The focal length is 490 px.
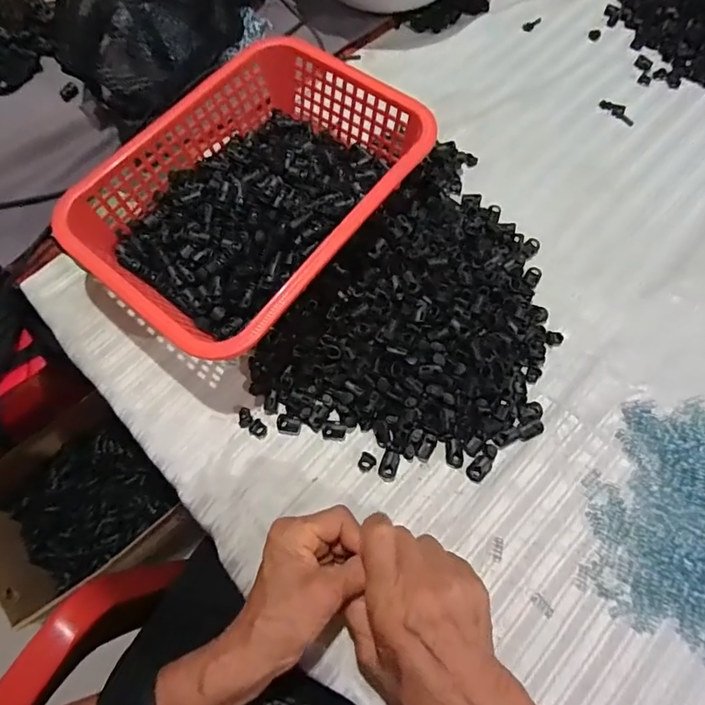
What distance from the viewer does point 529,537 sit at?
0.389m

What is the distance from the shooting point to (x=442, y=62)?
570mm

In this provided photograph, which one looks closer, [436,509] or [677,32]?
[436,509]

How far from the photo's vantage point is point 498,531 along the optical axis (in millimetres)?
390

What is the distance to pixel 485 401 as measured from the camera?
0.415 metres

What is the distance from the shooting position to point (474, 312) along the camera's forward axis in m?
0.425

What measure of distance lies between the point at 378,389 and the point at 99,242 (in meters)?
0.274

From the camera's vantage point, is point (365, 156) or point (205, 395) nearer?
point (205, 395)

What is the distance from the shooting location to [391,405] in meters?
0.411

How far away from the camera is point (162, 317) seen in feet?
1.227

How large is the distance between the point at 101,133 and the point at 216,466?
388mm

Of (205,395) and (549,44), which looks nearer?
(205,395)

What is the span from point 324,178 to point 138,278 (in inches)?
7.72

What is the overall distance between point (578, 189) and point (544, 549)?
1.168ft

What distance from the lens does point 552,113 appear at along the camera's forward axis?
1.807 feet

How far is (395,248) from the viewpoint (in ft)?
1.429

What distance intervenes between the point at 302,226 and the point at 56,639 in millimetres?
381

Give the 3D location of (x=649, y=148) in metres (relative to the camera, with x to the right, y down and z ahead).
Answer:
(0.324, -0.224, 0.532)

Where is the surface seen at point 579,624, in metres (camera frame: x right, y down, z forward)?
(0.163, 0.194, 0.371)

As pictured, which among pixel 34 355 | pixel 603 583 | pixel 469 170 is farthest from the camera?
pixel 34 355

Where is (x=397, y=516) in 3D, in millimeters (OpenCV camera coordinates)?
(35, 127, 397)

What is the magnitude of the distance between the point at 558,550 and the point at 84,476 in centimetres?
71.0

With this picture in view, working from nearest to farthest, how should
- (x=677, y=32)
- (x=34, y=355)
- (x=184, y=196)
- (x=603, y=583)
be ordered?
(x=603, y=583) < (x=184, y=196) < (x=677, y=32) < (x=34, y=355)
